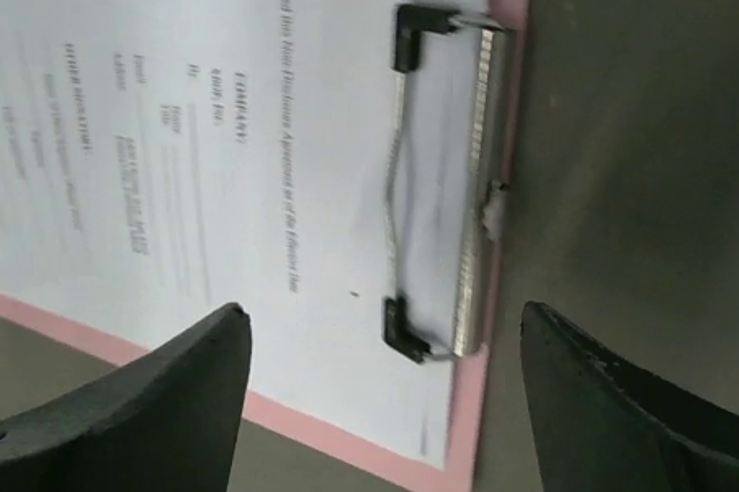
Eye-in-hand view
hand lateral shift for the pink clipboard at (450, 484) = right: 0.02m
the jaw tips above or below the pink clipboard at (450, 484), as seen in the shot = above
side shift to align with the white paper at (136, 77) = left: 0.08m
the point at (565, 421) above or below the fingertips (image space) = below
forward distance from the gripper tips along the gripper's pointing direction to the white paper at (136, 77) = 0.09m
